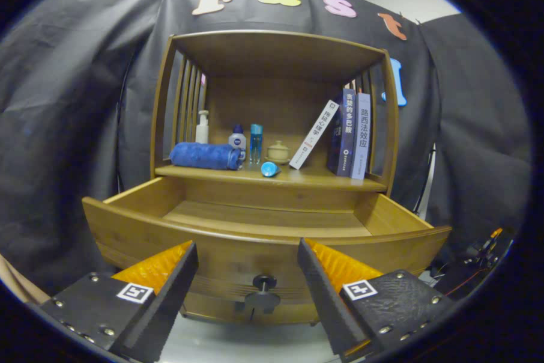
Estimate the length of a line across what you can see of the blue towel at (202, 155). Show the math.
True size ≈ 16.6 cm
Opposite edges: (170, 153), (239, 158)
Apparent size = √((239 - 170)² + (158 - 153)²) = 69 px
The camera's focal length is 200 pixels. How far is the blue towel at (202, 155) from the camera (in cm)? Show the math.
Depth = focal length · true size / apparent size = 200 · 16.6 / 69 = 48.1 cm
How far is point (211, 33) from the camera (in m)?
0.355
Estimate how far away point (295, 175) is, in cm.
45.4
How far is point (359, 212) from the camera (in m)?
0.443
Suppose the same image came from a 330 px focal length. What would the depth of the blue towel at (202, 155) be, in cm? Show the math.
Depth = focal length · true size / apparent size = 330 · 16.6 / 69 = 79.4 cm
